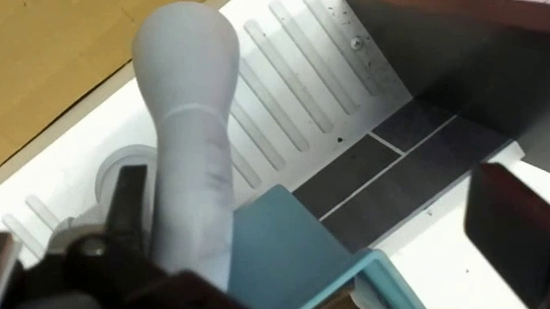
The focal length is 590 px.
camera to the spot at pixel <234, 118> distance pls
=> 35.5 cm
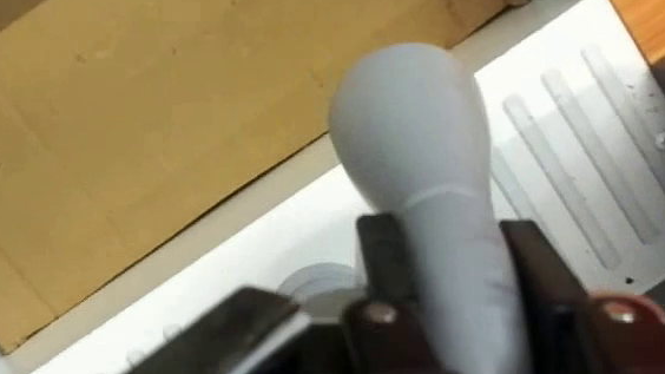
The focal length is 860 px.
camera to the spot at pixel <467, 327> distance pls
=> 13.8 cm
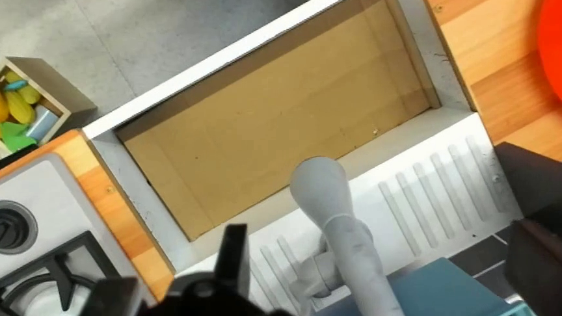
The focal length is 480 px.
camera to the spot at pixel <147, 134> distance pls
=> 53.0 cm
